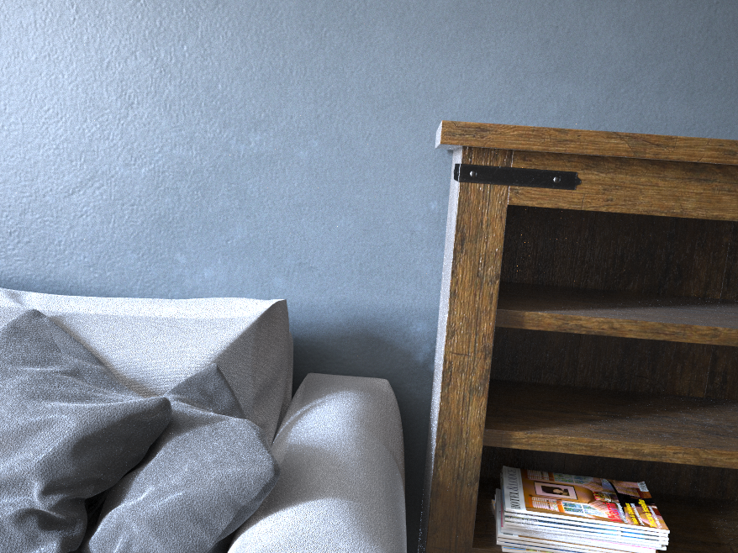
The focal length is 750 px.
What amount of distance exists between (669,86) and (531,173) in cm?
58

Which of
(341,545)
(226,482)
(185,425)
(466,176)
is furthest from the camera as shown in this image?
(466,176)

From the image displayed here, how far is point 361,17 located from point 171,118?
19.5 inches

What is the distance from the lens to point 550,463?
1758 mm

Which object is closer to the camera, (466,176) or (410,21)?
(466,176)

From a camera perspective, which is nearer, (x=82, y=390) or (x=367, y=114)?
(x=82, y=390)

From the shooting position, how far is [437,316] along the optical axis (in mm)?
1769

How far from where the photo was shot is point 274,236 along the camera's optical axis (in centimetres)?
177

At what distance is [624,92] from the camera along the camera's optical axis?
167 centimetres

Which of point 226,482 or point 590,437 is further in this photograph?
point 590,437

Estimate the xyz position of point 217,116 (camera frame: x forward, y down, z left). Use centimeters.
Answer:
(173, -37, 35)

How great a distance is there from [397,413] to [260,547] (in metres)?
0.73

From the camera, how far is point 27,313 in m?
1.47

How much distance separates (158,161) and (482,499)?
1077 millimetres

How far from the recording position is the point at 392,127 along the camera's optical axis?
5.61ft

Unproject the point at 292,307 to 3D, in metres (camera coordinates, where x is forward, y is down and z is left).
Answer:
(1.79, 0.07, 0.19)

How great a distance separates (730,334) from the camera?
4.39ft

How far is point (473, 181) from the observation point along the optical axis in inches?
51.0

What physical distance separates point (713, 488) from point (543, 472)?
446 mm

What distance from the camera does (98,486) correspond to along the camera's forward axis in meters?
1.16

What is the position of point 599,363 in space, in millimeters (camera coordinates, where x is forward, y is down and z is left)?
(1715, 201, -532)

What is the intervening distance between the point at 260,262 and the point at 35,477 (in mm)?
788

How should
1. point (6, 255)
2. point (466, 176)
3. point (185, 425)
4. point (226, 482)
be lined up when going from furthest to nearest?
point (6, 255)
point (466, 176)
point (185, 425)
point (226, 482)
